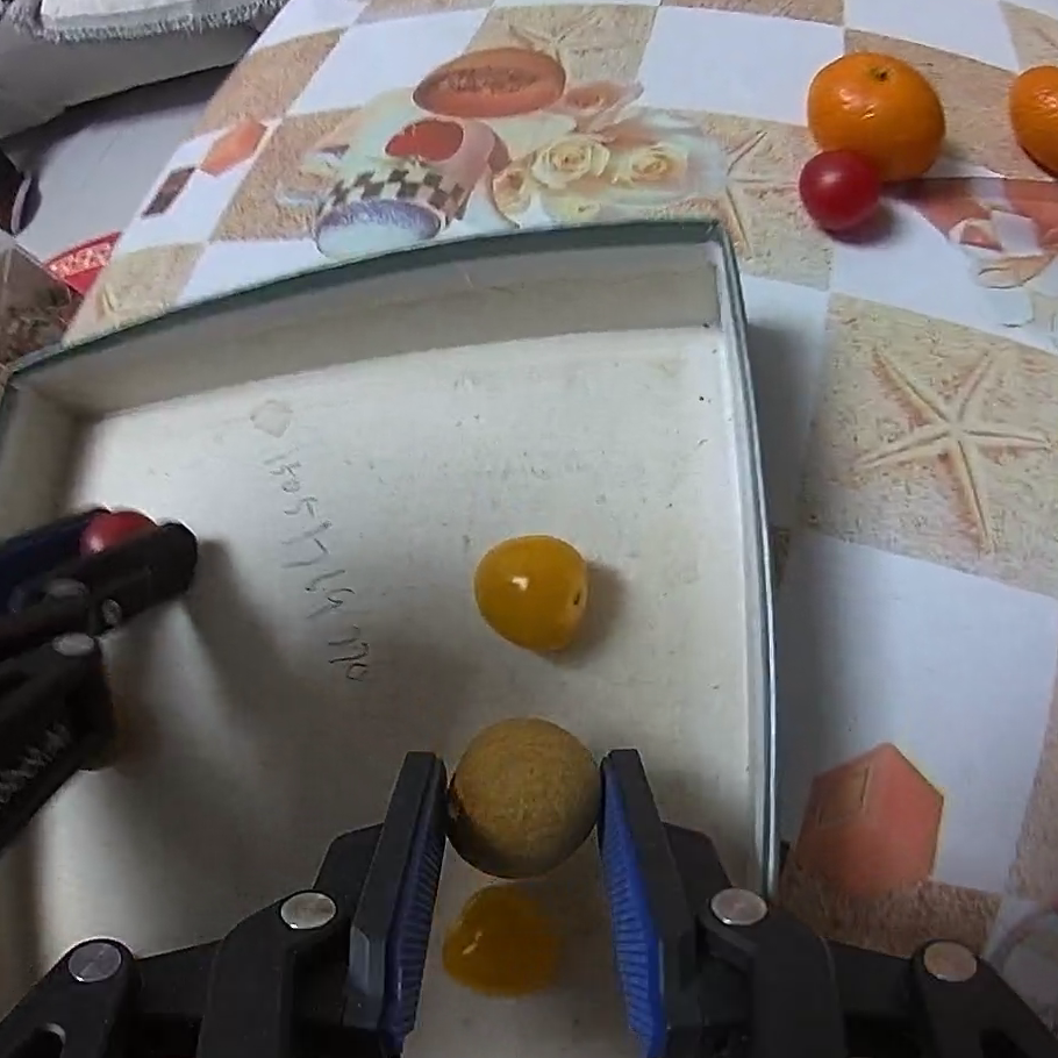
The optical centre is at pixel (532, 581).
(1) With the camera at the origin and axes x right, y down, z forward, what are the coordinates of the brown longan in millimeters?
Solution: (1, 33, 104)
